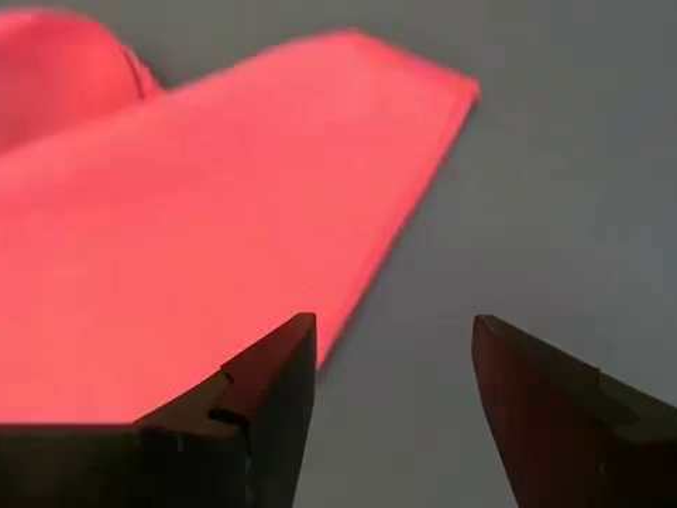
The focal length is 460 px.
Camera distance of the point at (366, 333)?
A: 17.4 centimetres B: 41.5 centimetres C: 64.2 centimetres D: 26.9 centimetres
A
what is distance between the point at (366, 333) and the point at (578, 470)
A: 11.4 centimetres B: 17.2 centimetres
A
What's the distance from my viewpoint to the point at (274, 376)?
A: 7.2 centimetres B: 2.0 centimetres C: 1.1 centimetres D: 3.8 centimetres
A
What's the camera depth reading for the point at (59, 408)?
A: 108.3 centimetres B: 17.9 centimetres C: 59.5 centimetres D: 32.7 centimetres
B
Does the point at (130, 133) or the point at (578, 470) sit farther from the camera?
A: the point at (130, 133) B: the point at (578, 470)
A
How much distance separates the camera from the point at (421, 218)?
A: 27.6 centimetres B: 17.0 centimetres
B
